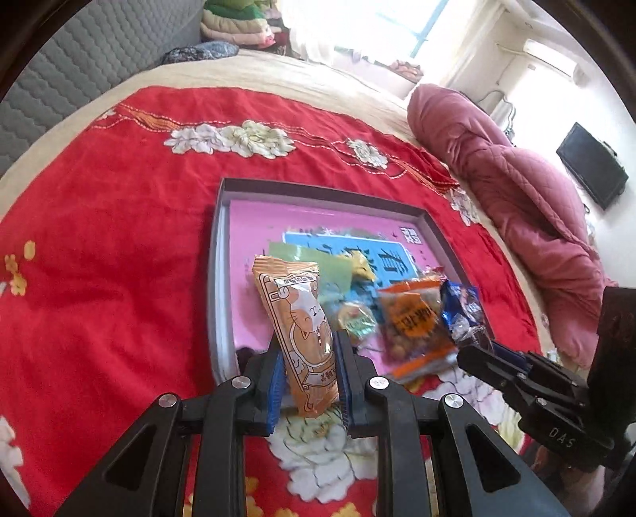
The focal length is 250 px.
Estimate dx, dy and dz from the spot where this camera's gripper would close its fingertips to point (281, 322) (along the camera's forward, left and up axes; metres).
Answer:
(-0.030, 0.013, 0.014)

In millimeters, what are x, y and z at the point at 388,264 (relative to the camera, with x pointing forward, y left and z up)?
(286, -91, 10)

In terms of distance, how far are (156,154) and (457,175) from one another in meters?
0.837

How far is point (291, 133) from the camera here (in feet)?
1.292

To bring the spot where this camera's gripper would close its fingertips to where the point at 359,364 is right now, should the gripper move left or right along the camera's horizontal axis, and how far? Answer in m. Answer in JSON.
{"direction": "right", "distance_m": 0.019}

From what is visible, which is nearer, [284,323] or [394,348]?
[284,323]

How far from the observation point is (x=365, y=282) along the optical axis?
0.253 meters

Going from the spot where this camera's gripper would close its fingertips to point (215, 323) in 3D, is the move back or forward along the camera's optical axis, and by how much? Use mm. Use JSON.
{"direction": "forward", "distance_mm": 26}

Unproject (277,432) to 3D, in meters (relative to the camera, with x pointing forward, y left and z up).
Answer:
(0.143, 0.025, -0.110)

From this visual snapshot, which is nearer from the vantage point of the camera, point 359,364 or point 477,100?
point 359,364

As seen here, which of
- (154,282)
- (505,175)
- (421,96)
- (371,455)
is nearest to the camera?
(371,455)

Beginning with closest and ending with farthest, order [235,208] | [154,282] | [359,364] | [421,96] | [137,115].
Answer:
1. [359,364]
2. [154,282]
3. [235,208]
4. [137,115]
5. [421,96]

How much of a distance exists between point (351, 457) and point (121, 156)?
0.431 metres

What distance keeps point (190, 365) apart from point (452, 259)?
335mm

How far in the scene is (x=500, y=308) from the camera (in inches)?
13.59

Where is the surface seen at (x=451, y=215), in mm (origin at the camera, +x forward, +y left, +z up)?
(436, -283, 117)

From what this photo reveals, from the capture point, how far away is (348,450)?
0.151 meters

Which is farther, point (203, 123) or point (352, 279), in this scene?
point (203, 123)

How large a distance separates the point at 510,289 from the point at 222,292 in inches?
20.90

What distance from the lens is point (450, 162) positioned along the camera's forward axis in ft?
2.127

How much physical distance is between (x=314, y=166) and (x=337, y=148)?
0.326 ft

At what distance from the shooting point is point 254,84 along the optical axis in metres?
0.556

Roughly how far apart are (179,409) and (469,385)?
0.288 meters

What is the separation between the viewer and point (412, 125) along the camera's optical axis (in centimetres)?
69.4

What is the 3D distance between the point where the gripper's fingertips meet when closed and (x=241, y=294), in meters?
0.092

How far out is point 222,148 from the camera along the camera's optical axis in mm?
311

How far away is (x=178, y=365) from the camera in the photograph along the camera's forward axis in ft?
0.483
